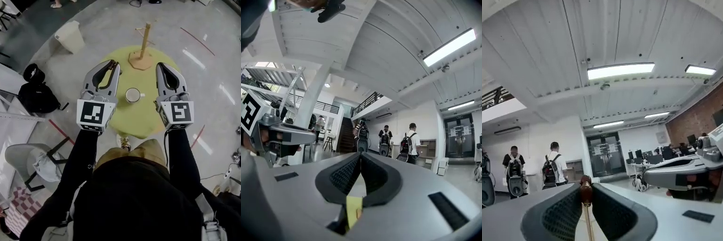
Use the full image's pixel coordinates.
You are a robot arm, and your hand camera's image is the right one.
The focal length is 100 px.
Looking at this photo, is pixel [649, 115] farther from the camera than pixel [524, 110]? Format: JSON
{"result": true}
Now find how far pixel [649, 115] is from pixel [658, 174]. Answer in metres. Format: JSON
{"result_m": 4.53}
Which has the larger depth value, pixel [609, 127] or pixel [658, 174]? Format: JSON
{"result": "pixel [609, 127]"}
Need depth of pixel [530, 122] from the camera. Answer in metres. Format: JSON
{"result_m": 3.20}
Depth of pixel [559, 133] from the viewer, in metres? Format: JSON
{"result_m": 3.26}
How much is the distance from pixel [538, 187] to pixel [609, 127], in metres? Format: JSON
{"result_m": 3.82}
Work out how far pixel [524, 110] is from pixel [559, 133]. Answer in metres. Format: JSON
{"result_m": 1.40}
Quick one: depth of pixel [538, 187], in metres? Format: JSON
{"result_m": 2.51}
